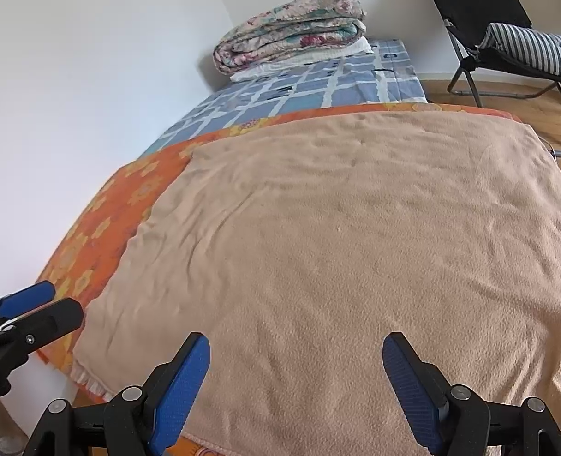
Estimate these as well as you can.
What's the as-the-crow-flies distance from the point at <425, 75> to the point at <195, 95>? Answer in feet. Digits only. 4.4
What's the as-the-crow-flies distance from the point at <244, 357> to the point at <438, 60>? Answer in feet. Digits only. 6.1
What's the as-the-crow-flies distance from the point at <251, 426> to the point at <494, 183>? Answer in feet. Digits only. 1.2
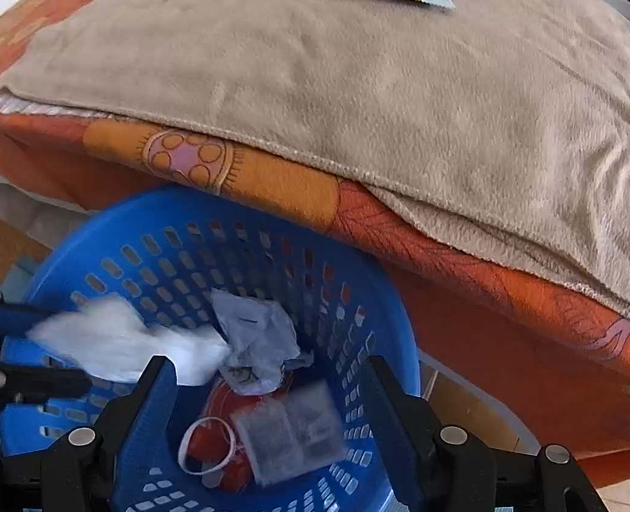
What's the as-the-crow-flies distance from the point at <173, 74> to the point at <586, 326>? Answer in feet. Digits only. 0.9
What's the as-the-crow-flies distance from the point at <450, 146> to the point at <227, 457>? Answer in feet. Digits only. 1.2
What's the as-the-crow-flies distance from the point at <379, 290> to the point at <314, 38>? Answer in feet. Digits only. 0.5
